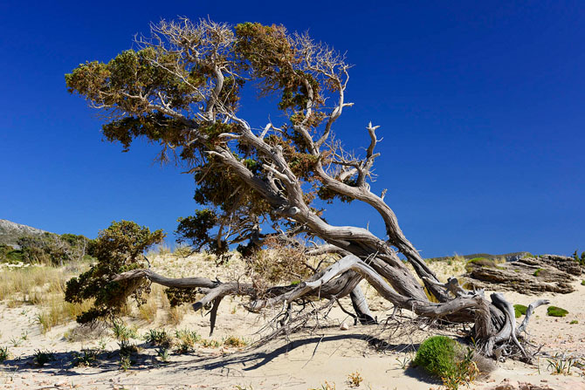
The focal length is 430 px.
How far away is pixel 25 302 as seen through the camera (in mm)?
16734

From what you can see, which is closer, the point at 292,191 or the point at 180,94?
the point at 292,191

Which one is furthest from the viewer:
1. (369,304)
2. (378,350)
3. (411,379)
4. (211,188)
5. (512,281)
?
(512,281)

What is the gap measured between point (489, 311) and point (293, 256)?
4.58 metres

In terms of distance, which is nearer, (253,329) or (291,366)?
(291,366)

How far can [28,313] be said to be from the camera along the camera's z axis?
15.7 metres

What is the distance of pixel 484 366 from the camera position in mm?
7898

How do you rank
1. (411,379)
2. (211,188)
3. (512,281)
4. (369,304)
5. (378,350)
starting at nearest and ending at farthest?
(411,379), (378,350), (211,188), (369,304), (512,281)

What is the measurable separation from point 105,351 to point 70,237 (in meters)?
26.0

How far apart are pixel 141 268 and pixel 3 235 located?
4173 cm

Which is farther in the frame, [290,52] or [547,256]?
[547,256]

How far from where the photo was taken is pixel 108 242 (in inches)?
431

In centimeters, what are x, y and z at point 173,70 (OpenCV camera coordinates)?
(-371, -389, 1324)

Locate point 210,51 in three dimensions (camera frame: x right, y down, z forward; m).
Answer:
(-2.57, -4.51, 13.39)

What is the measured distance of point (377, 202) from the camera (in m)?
12.3

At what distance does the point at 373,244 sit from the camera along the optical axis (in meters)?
11.5

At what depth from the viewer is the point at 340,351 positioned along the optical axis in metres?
9.30

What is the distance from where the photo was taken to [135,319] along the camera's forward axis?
48.7 feet

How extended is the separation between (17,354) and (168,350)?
426cm

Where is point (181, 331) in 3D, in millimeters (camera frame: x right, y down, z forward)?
(-3645, 4459, 13922)

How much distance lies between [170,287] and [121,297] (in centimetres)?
126

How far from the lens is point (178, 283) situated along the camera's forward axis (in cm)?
1097

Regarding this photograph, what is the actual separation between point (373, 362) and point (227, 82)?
32.1 feet
